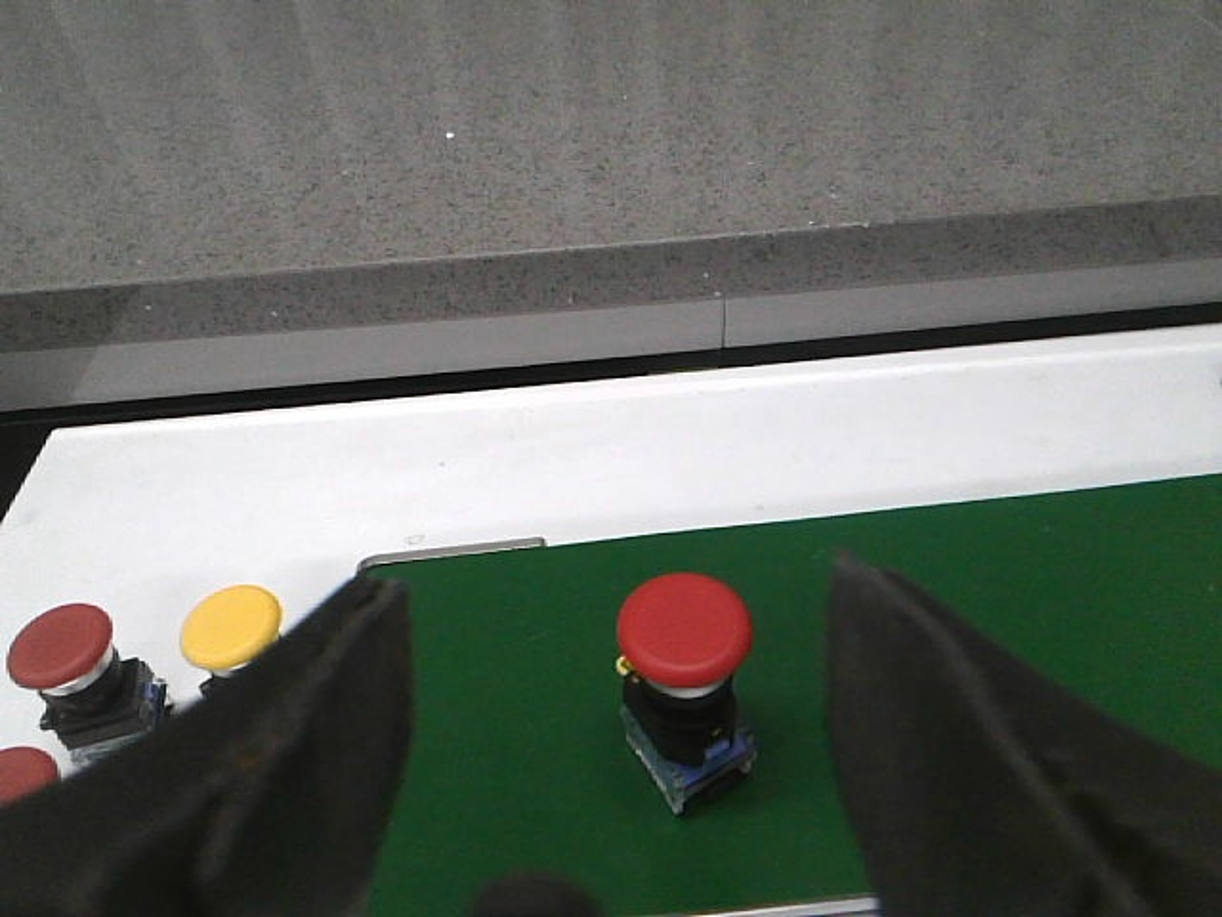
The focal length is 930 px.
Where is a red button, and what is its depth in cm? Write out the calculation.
Location: (684, 625)
Opposite edges: (619, 630), (751, 630)
Apparent size = 751 - 619 = 132 px
Physical size ≈ 3.8 cm
Depth = focal length × physical size / apparent size = 930 × 3.8 / 132 = 26.8 cm
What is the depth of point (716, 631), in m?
0.27
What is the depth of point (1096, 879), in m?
0.06
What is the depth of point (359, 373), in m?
0.58
